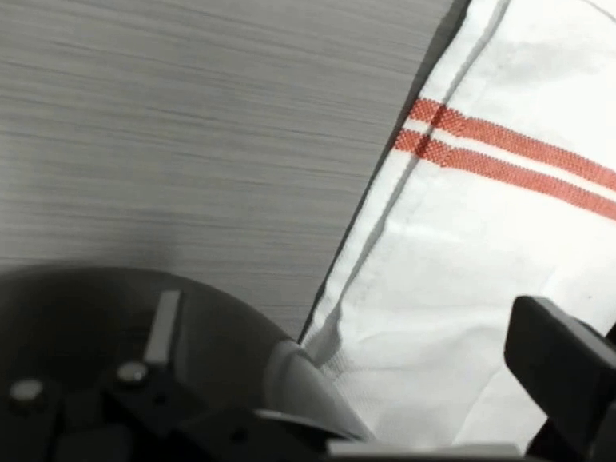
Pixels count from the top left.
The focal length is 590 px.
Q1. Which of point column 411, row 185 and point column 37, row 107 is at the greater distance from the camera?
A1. Point column 411, row 185

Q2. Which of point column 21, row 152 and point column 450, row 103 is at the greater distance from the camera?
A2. Point column 450, row 103

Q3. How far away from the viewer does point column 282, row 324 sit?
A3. 29.0 centimeters

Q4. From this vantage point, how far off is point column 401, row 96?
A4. 26.3 centimeters

